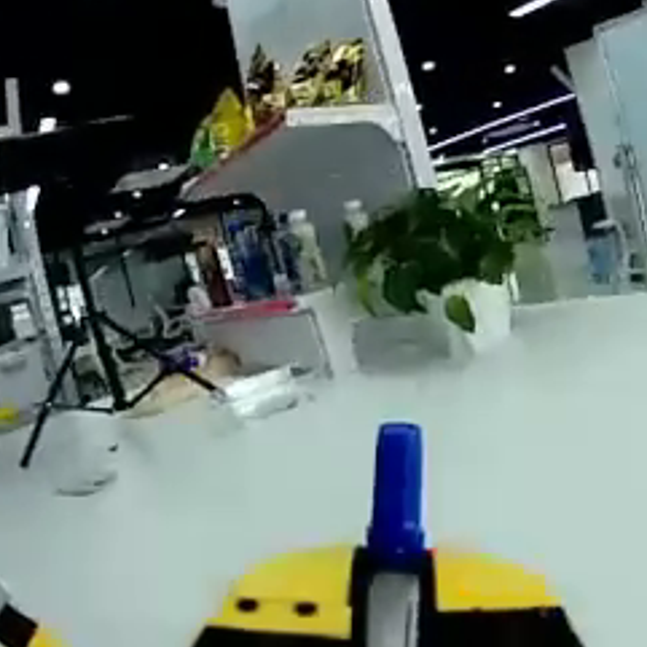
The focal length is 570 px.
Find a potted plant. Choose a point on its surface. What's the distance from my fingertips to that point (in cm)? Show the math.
Where the fingertips would meet: pixel (449, 506), depth ≈ 12.8 cm
Potted plant: pixel (436, 253), depth ≈ 90.6 cm
Ahead = object depth - fingertip depth = 90.6 - 12.8 = 77.8 cm
Right of the fingertips ≈ 4.2 cm
Down from the fingertips ≈ -9.0 cm
Total distance = sqrt(ahead^2 + right^2 + down^2) = sqrt(77.8^2 + 4.2^2 + (-9.0)^2) = 78.4 cm
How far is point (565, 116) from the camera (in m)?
5.551
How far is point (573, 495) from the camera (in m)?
0.422
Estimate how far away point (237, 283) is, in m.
1.456
